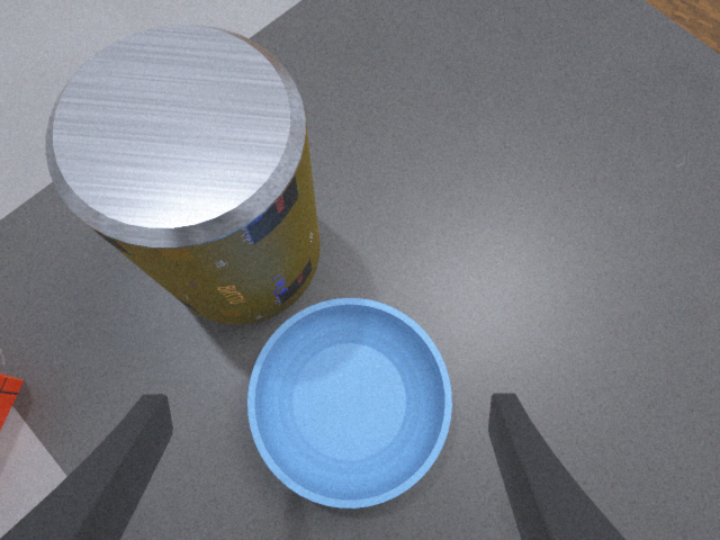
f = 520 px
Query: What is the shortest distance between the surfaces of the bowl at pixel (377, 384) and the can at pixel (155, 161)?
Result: 0.9 cm.
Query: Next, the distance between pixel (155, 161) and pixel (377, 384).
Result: 13.5 cm.
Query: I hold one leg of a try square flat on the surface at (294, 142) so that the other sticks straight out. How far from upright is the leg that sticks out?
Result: 45 degrees.
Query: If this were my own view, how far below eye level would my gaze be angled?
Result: 72 degrees.
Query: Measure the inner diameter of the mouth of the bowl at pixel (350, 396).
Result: 7.7 cm.
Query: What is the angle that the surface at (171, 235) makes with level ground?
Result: 45 degrees.
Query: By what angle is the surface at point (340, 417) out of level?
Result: 0 degrees.
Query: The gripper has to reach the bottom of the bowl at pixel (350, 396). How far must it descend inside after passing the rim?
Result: 1.9 cm.
